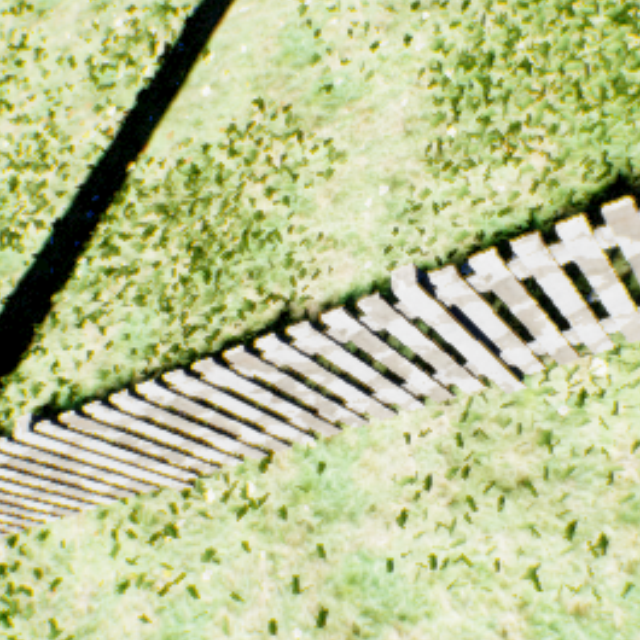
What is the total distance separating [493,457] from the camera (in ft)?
14.3

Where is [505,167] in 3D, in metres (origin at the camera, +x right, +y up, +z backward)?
(1.27, 1.02, -5.15)

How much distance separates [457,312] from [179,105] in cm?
486

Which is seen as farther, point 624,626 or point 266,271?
point 266,271

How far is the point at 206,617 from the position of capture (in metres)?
5.06

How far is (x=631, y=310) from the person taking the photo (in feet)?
12.1

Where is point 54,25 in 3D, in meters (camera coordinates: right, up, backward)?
(-3.22, 3.62, -10.01)

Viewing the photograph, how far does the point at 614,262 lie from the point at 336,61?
328cm

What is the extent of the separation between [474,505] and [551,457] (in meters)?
0.52

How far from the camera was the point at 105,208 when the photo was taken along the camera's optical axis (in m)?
7.69

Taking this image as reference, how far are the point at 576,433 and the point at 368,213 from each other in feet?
7.71

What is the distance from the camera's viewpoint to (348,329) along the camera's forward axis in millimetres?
3719

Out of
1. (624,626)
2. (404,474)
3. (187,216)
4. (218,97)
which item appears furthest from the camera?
(218,97)

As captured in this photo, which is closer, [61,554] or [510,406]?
[510,406]

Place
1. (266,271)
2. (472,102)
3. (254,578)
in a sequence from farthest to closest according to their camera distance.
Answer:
(266,271) → (472,102) → (254,578)

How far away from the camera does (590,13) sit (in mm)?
5220

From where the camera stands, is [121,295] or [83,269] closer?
[121,295]

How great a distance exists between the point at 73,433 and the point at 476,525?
93.6 inches

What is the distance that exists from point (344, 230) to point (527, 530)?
2.64 meters

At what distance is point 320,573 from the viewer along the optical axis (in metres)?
4.70

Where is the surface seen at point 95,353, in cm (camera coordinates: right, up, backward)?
(-190, -30, -685)

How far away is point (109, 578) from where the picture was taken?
5686 mm

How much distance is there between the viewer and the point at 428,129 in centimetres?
570
